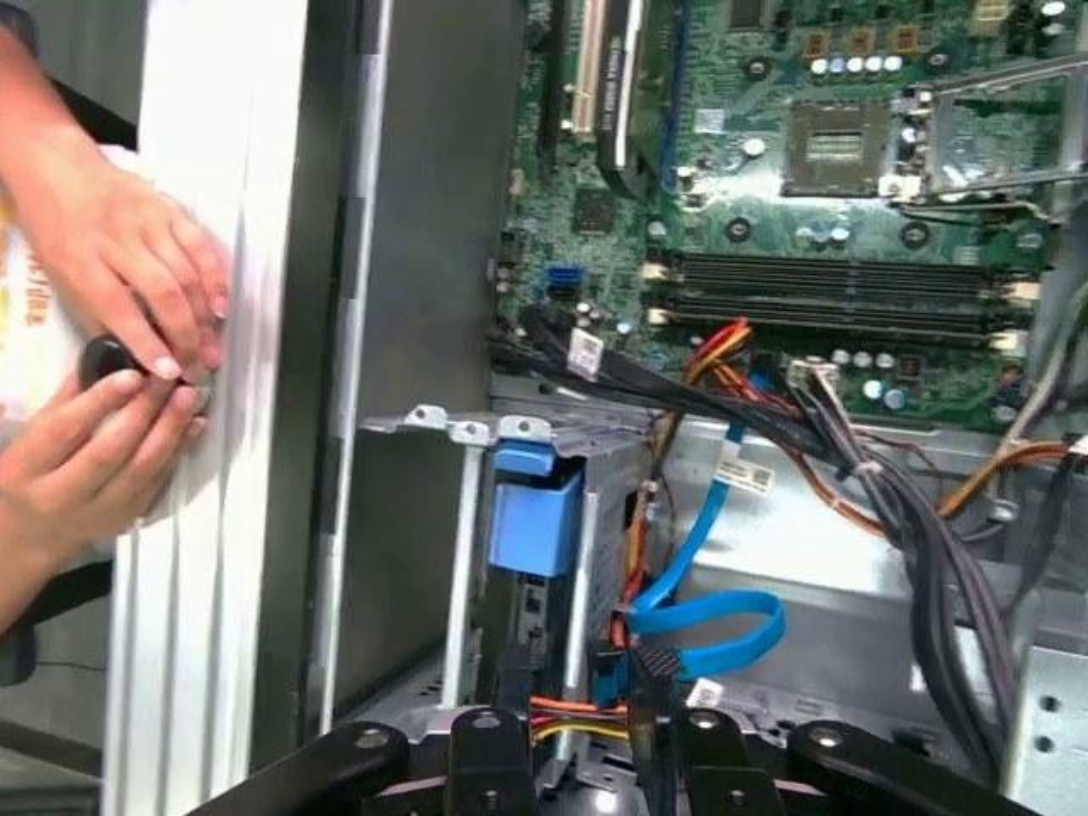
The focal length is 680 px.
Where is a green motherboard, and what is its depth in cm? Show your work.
Position in the image: (772, 131)
Opposite edges: (514, 160), (1051, 220)
Size in pixels = sqrt((1051 - 514)^2 + (220 - 160)^2) = 540 px
Real size ≈ 24.4 cm
Distance = focal length * real size / size in pixels = 680 * 24.4 / 540 = 30.7 cm
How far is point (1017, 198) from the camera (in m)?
0.272
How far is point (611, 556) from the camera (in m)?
0.246
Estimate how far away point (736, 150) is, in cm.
31.7
